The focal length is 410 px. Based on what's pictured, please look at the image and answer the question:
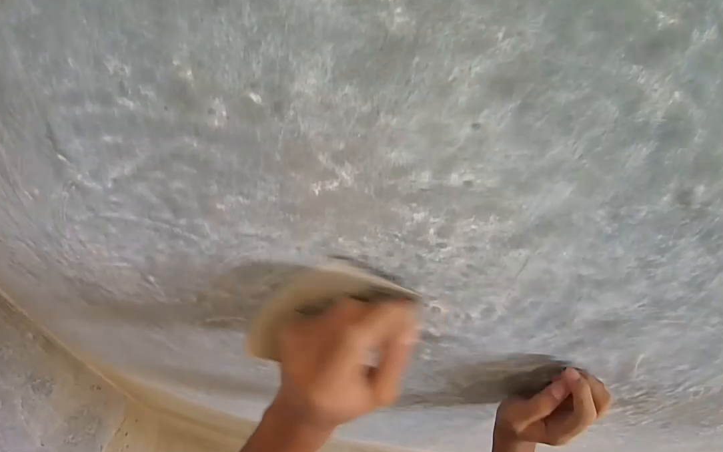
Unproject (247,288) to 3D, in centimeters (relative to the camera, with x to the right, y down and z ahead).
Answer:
(-8.6, 4.6, 29.8)

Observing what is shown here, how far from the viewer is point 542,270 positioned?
0.22m

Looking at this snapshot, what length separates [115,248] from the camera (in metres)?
0.30

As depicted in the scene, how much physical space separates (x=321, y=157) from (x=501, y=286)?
13.3 centimetres

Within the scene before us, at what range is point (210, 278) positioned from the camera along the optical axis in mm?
301

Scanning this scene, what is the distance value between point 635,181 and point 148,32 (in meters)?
0.22

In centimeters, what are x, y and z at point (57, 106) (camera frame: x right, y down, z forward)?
(-17.3, -7.4, 18.2)

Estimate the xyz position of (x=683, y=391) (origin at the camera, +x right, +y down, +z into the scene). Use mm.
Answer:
(359, 170, 320)

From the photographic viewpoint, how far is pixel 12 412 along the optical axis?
0.56m

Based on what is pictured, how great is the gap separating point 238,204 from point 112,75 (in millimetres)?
101

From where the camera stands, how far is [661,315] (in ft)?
0.74

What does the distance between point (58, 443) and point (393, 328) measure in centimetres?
105.8

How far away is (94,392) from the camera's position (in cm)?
89.4

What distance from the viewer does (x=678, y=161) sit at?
0.457 ft

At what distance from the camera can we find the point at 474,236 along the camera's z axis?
0.686 feet

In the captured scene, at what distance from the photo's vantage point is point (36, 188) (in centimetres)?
25.2

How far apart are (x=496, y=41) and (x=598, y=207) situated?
0.317 feet
